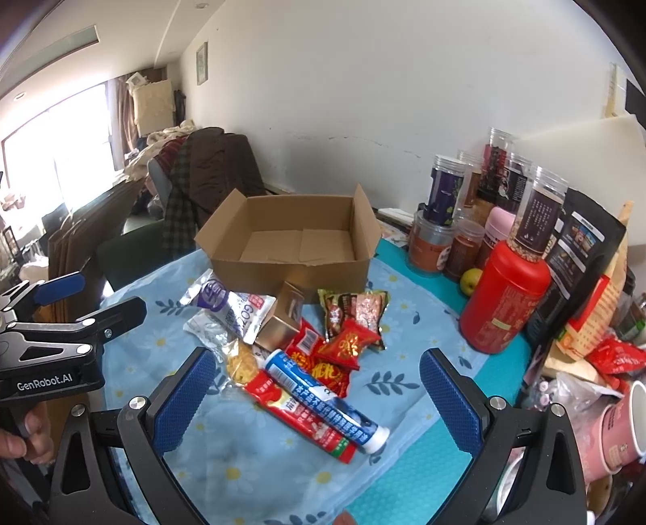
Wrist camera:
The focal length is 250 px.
**Question:** Which is the closer of the two, the counter at <259, 456> or the spot at pixel <301, 137>?
1) the counter at <259, 456>
2) the spot at pixel <301, 137>
**Answer:** 1) the counter at <259, 456>

**Question:** Kindly provide the distance between the blue-and-white cylindrical tube at <325, 404> and the open brown cardboard box at <291, 246>.
1) 22.3 centimetres
2) 55.4 centimetres
3) 35.2 centimetres
**Answer:** 3) 35.2 centimetres

**Question:** i need the depth for the long red foil packet at <299, 416>
1) 38.5 centimetres
2) 22.6 centimetres
3) 13.2 centimetres
4) 65.6 centimetres
**Answer:** 2) 22.6 centimetres

